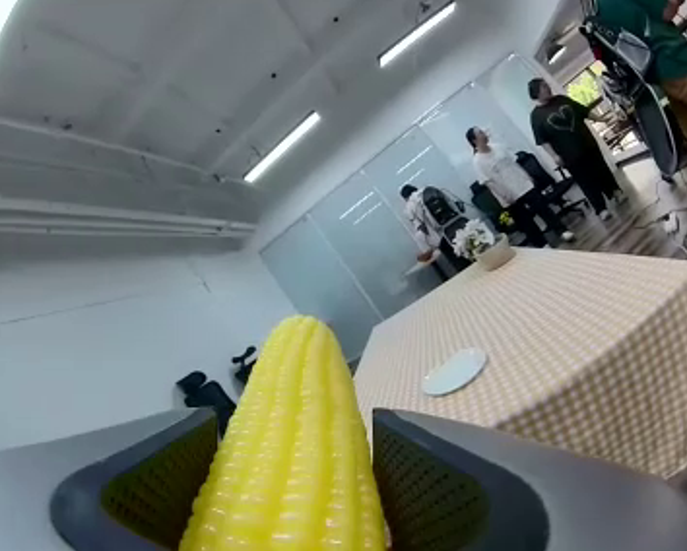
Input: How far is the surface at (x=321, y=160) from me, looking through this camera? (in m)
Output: about 4.313 metres
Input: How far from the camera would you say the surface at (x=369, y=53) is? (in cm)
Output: about 370.3 centimetres
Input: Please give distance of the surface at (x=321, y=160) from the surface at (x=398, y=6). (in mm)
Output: about 2463 millimetres
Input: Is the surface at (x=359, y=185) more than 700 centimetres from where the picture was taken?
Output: no
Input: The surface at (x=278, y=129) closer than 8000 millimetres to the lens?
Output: yes
